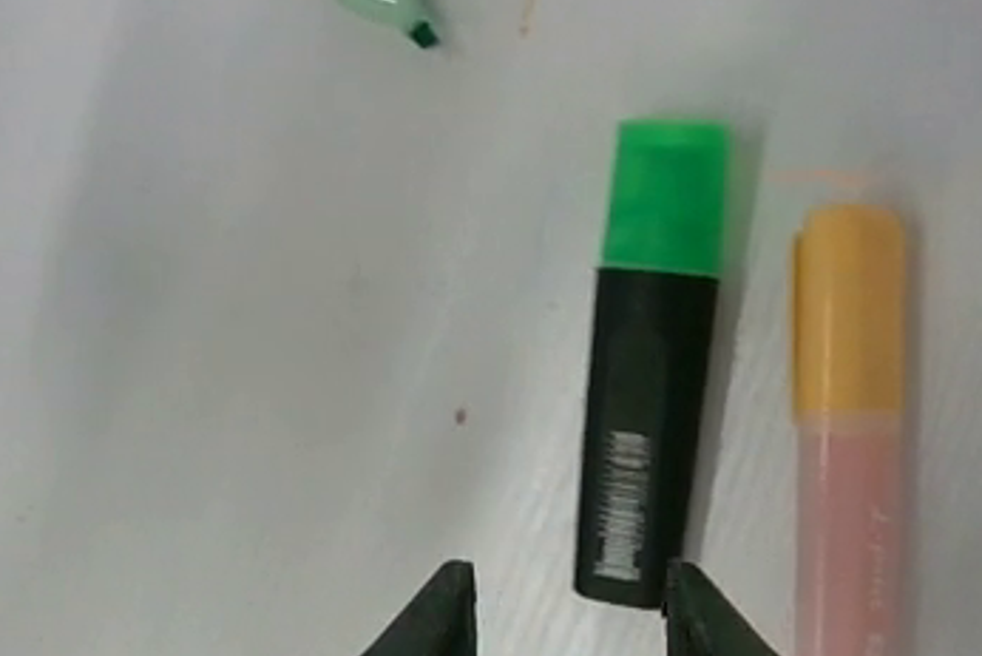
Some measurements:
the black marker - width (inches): 1
